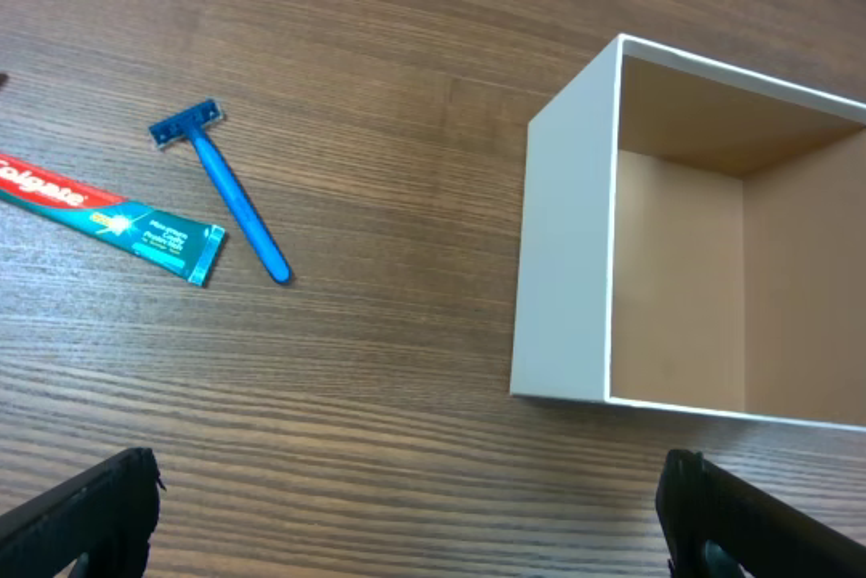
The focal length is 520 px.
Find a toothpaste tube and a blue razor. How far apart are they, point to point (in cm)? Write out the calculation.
Toothpaste tube: pixel (74, 203), depth ~ 26.8 cm
Blue razor: pixel (226, 183), depth ~ 28.9 cm
Difference across the image ~ 7.4 cm
Depth difference = 28.9 - 26.8 = 2.1 cm
Straight-line distance = sqrt(difference across the image**2 + depth difference**2) = sqrt(7.4**2 + 2.1**2) = 7.7 cm
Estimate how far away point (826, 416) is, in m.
0.310
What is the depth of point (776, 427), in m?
0.368
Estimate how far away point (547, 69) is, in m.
0.372
